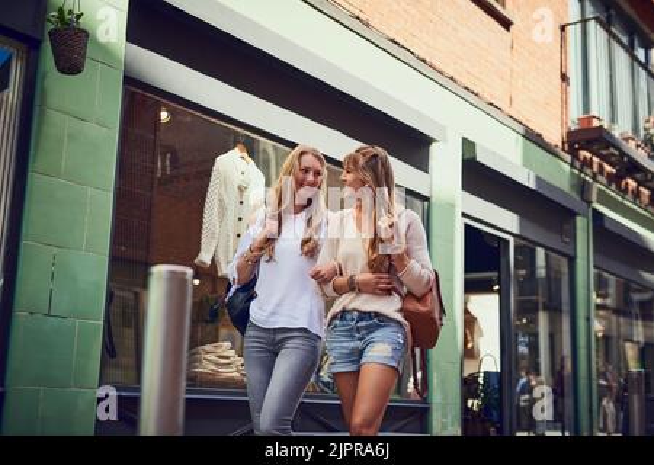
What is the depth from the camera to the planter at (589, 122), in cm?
1194.5
